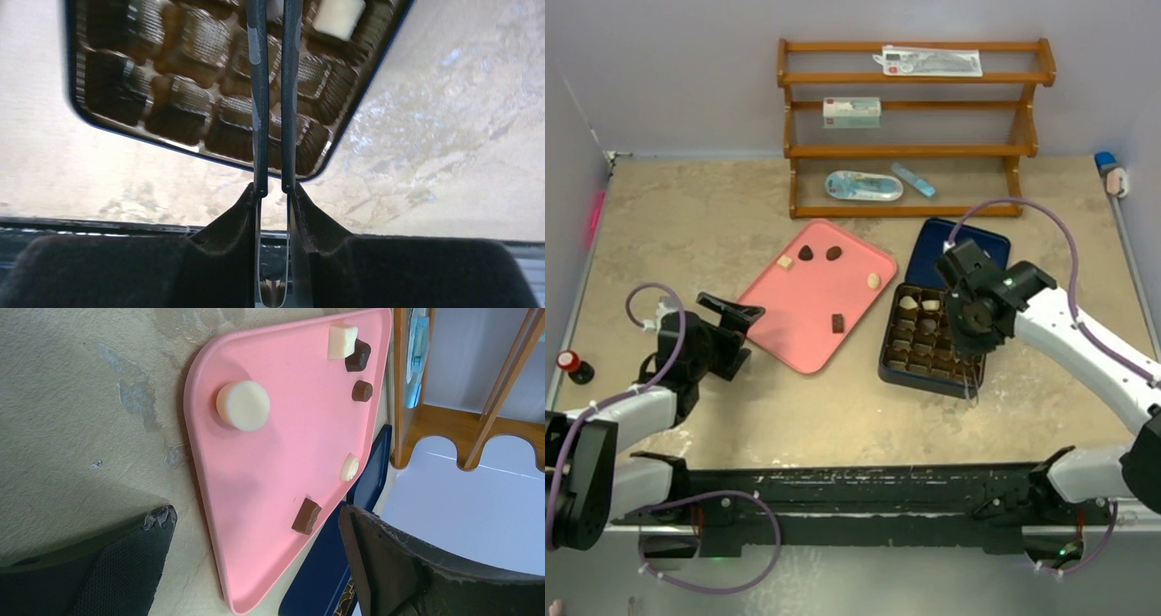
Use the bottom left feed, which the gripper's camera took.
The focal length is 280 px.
- Tell me which way, left or right, the TCP should go for the pink tray at (x=282, y=456).
- Right
- How far away from the fingertips is the dark square at (x=307, y=516)? Report lengths in cm.
- 14.6 cm
- With 6.2 cm more along my pointing direction, would I still be short of the pink tray at (x=282, y=456)? (yes/no)
- Yes
